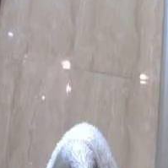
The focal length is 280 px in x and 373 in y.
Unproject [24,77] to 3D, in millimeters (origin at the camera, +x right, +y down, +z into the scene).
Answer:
(-176, -15, 802)

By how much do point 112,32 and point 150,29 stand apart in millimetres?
116

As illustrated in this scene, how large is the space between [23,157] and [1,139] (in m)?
0.074

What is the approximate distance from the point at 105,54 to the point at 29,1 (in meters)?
0.267

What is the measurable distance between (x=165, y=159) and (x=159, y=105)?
120mm

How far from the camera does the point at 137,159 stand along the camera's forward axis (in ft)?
2.514

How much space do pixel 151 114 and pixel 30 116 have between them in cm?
34.7

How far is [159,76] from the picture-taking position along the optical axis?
0.819m

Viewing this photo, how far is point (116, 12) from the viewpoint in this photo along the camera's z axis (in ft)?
2.808

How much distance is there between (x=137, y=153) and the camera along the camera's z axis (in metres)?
0.770

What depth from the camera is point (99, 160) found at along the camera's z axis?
210mm

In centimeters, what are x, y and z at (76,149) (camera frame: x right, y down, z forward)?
(-0.6, 3.7, 20.8)

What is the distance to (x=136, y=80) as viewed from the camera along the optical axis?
0.814m

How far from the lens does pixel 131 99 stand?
801 millimetres

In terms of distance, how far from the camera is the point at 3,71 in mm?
803

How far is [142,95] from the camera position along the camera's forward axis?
806 millimetres

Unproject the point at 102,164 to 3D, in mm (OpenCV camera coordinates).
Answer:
(14, 46, 209)

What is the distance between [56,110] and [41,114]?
42mm
